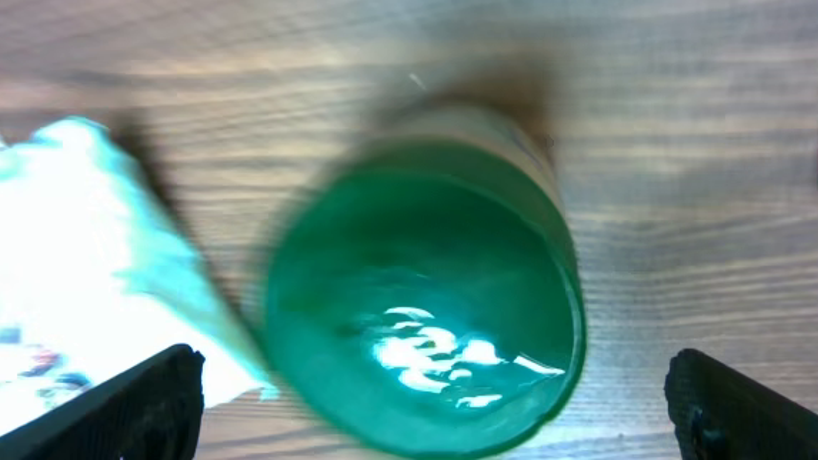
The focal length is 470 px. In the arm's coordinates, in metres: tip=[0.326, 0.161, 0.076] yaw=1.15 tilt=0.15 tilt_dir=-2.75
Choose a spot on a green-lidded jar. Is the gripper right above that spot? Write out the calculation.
Green-lidded jar: pixel (424, 315)
Going straight down, the gripper lands at: (446, 370)
Offset right in the picture ≈ -0.003 m
Offset up in the picture ≈ 0.017 m
Picture right, in the arm's axes = (cos(yaw), sin(yaw)) = (cos(1.15), sin(1.15)) = (0.408, 0.913)
Picture up, in the arm's axes = (-sin(yaw), cos(yaw)) = (-0.913, 0.408)
Move = offset right × picture right + offset up × picture up = -0.003 × (0.408, 0.913) + 0.017 × (-0.913, 0.408) = (-0.017, 0.004) m
New position = tip + move = (0.326, 0.161) + (-0.017, 0.004) = (0.309, 0.165) m
Distance to move = √((-0.017)² + 0.004²) = 0.017 m
Lined up (within 0.02 m)? 0.017 < 0.02, so yes
